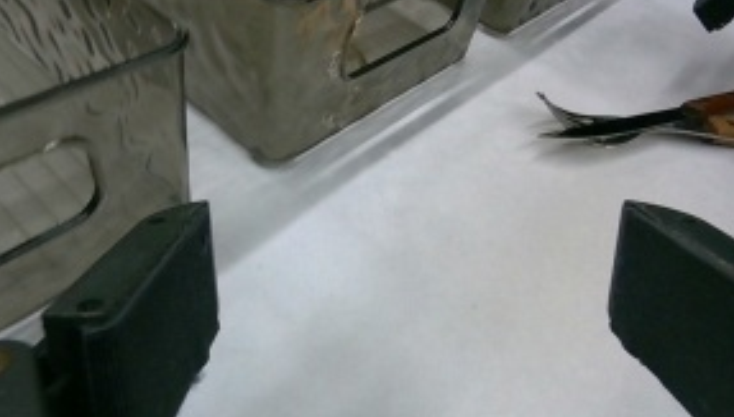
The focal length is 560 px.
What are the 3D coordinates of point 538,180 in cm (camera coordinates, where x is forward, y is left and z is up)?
(25.5, -7.9, 1.3)

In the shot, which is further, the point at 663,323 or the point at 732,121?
the point at 732,121

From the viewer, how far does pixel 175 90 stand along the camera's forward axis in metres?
0.16

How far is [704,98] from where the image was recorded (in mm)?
312

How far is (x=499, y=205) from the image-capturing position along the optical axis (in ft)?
0.79

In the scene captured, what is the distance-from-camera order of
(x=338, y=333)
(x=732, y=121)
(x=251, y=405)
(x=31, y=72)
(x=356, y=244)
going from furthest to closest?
(x=732, y=121) > (x=31, y=72) > (x=356, y=244) > (x=338, y=333) > (x=251, y=405)

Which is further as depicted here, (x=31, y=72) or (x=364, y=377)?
(x=31, y=72)

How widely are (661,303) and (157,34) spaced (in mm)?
145

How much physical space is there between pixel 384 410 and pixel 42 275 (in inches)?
4.29

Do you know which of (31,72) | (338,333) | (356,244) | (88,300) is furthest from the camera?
(31,72)

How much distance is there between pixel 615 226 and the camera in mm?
244

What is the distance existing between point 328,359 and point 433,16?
0.22 metres

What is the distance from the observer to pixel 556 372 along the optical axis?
0.19 meters

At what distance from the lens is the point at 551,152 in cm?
27.2

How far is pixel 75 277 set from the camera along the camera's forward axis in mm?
173

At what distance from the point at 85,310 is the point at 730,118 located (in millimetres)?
334

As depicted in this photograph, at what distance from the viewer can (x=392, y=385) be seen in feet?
0.58

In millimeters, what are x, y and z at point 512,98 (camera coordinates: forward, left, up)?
(296, -78, 59)

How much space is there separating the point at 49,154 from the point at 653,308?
146 millimetres

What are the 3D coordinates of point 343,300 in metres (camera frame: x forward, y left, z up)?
(0.194, 0.008, -0.032)

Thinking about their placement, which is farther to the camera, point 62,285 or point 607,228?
point 607,228

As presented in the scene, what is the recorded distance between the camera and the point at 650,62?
0.35 metres
